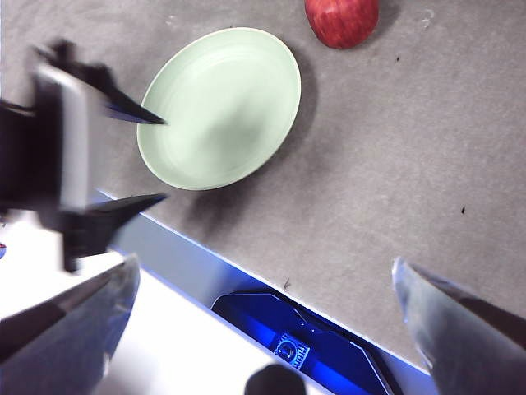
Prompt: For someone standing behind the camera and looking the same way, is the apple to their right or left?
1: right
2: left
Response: 1

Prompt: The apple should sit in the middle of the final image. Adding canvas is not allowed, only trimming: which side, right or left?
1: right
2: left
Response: 2

